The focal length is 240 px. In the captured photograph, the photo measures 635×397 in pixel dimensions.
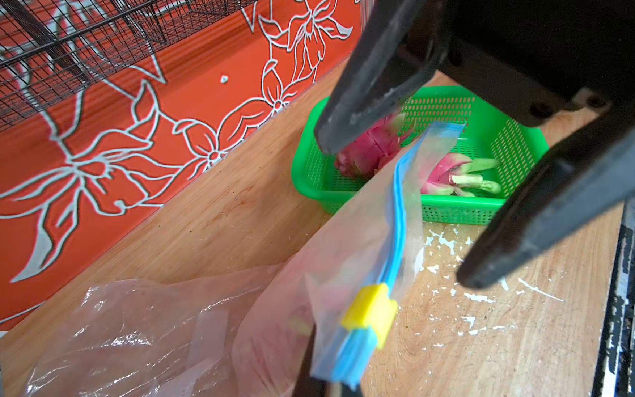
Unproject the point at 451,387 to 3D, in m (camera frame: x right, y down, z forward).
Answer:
(0.155, 0.204, 0.279)

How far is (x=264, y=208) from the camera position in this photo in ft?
1.608

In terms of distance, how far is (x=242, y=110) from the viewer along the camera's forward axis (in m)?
0.633

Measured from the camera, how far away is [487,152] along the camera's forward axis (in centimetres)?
44.7

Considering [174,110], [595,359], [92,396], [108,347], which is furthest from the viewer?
[174,110]

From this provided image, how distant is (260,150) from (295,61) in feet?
0.948

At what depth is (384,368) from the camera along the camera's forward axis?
0.302 meters

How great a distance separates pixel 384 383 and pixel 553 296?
0.798 ft

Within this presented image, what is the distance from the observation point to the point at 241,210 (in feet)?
1.635

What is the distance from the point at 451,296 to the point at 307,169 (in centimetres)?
28.7

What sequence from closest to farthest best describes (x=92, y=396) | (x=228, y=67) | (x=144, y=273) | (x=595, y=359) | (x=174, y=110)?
(x=595, y=359) < (x=92, y=396) < (x=144, y=273) < (x=174, y=110) < (x=228, y=67)

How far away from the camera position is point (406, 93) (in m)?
0.103

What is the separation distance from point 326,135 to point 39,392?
0.563 meters

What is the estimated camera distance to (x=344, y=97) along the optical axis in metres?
0.082

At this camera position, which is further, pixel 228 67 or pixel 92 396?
pixel 228 67

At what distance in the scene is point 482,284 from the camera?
7.1cm

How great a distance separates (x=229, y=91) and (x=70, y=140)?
30.5 cm

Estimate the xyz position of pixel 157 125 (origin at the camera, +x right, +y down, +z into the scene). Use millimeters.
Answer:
(-326, -141, 503)

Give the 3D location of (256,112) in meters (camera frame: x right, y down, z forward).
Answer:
(-0.165, -0.220, 0.664)

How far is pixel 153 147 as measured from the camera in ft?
1.681

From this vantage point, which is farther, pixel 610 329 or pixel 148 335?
pixel 148 335

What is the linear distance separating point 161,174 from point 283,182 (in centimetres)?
27.2

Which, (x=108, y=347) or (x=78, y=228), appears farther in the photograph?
(x=78, y=228)
